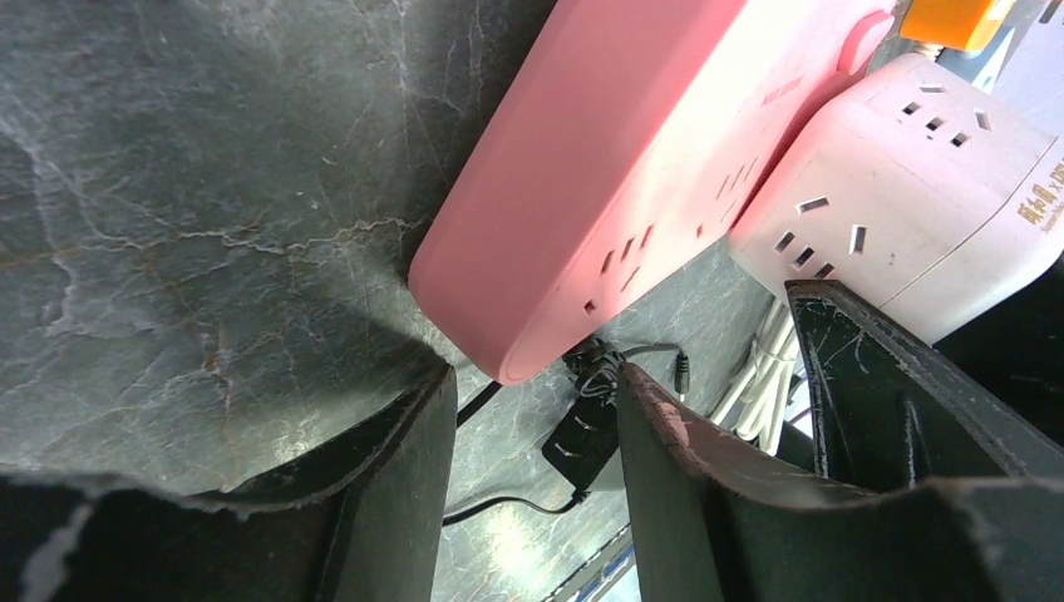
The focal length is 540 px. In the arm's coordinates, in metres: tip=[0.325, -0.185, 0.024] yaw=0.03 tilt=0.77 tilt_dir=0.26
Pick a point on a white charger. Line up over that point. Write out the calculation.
White charger: at (906, 206)
Spot straight below the gripper: (494, 339)
Error right in the picture ~ 0.070 m
Error up in the picture ~ 0.046 m
Picture right, in the arm's axes = (cos(yaw), sin(yaw)) = (cos(0.03), sin(0.03)) = (1.000, 0.030)
Picture up, in the arm's axes = (-sin(yaw), cos(yaw)) = (-0.030, 1.000)
Move = error right * picture right + error up * picture up = 0.070 * (1.000, 0.030) + 0.046 * (-0.030, 1.000) = (0.069, 0.048) m
Target = tip + move = (0.325, -0.185) + (0.069, 0.048) = (0.394, -0.137) m
Length of the move = sqrt(0.069**2 + 0.048**2) = 0.084 m
Lined up already (within 0.02 m)? 0.084 >= 0.02, so no
